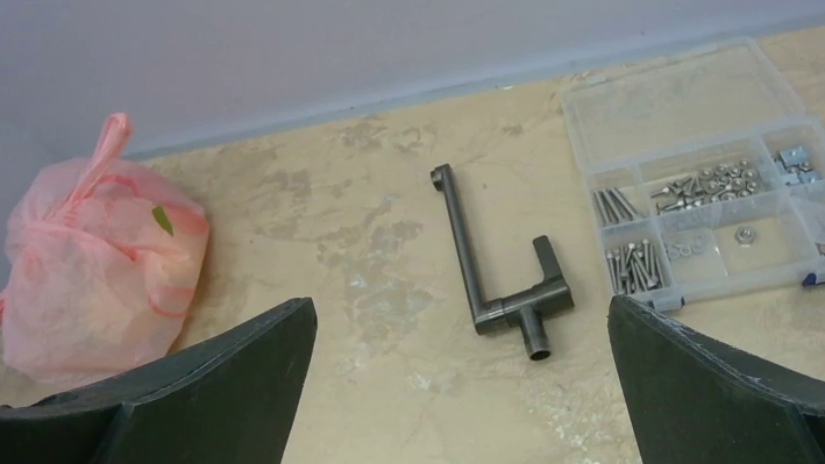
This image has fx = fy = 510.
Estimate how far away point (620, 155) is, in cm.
50.0
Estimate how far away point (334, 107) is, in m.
0.681
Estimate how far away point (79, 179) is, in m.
0.560
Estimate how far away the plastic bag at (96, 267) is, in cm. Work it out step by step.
Real size ≈ 25.1 cm
Edge pixels: (48, 383), (140, 165)
Apparent size = √((140 - 48)² + (383 - 165)²) = 237 px
Distance = focal length × real size / apparent size = 510 × 25.1 / 237 = 54.0 cm
